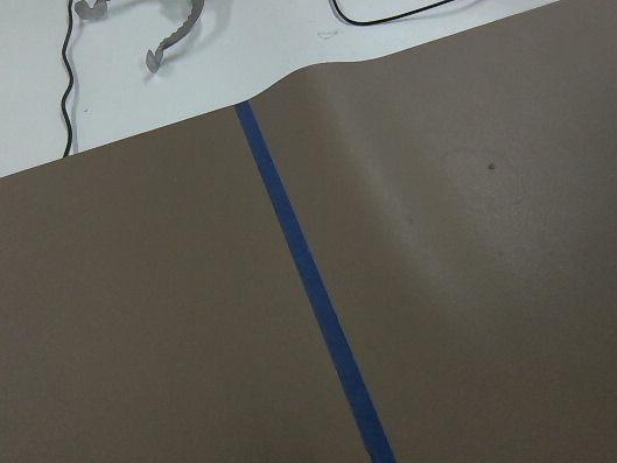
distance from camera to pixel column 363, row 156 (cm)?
32.7cm

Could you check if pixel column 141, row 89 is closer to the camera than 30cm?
no

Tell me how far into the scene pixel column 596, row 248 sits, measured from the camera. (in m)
0.276m

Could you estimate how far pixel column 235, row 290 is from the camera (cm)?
28.8cm

